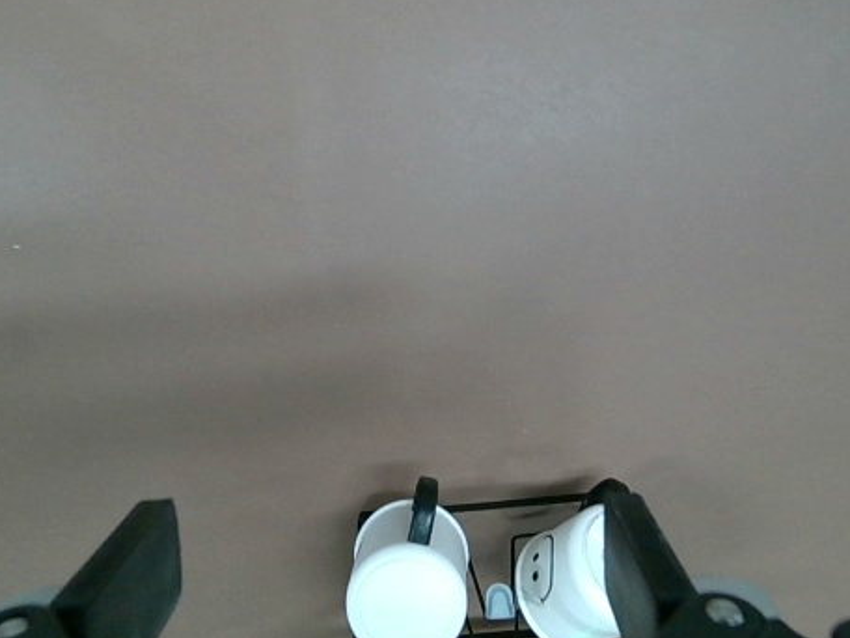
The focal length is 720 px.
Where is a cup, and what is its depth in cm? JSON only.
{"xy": [405, 597], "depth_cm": 51.9}
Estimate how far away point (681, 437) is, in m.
0.66
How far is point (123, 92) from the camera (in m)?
0.62
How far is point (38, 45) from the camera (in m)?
0.61
